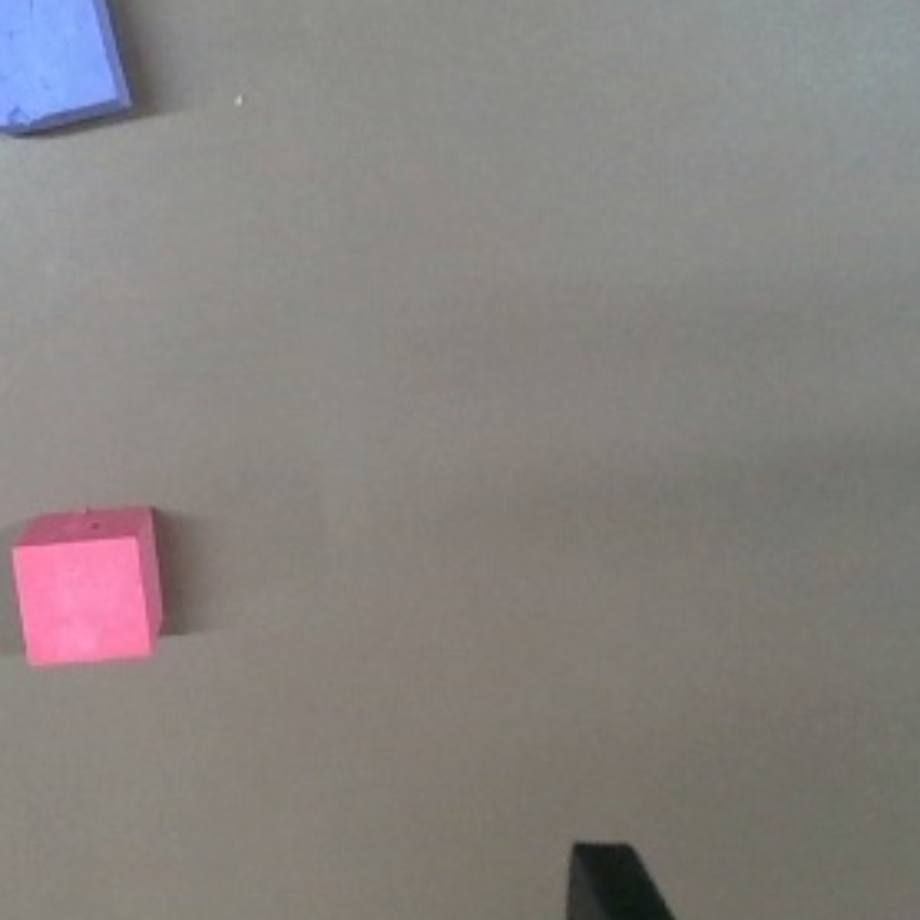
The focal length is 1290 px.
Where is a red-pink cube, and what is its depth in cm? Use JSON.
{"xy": [81, 564], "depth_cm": 60.6}
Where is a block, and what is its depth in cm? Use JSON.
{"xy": [44, 61], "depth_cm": 56.5}
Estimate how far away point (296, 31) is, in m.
0.62
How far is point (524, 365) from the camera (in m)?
0.65
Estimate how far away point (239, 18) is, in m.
0.62
